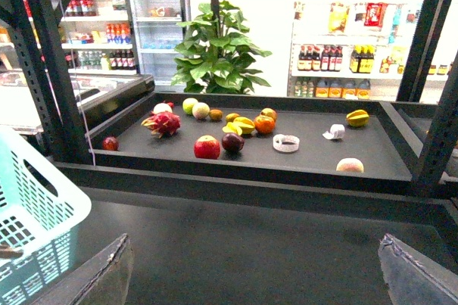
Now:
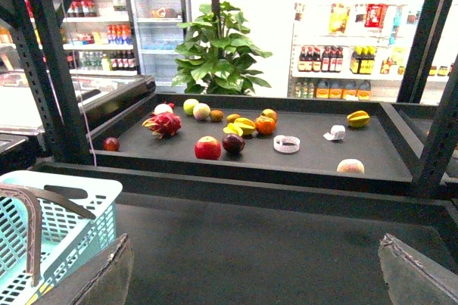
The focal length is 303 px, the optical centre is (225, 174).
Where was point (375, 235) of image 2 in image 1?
[374, 235]
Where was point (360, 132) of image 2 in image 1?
[359, 131]
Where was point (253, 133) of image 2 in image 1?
[253, 132]
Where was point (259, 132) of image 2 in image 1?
[258, 131]
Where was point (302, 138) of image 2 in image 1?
[301, 137]
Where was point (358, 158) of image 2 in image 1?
[357, 157]
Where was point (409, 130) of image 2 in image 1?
[408, 129]
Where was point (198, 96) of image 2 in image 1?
[198, 95]
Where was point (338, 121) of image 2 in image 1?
[337, 120]
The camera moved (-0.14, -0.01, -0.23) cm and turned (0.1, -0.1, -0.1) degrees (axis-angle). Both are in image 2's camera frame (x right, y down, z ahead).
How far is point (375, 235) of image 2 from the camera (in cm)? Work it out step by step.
Same point in image 1: (374, 235)
Lens distortion: small
Without the rotation = (374, 235) rotated by (-0.1, 0.1, 0.1) degrees = (375, 236)
Parallax in y = 236 − 235 = 1 px, too small to triangulate
Estimated depth ≈ 74.7 cm
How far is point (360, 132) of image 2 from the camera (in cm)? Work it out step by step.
Same point in image 1: (359, 131)
Lens distortion: small
Without the rotation = (359, 131) rotated by (-0.1, 0.1, 0.1) degrees = (360, 132)
Parallax in x = 360 − 360 = 0 px, too small to triangulate
Estimated depth ≈ 128.4 cm
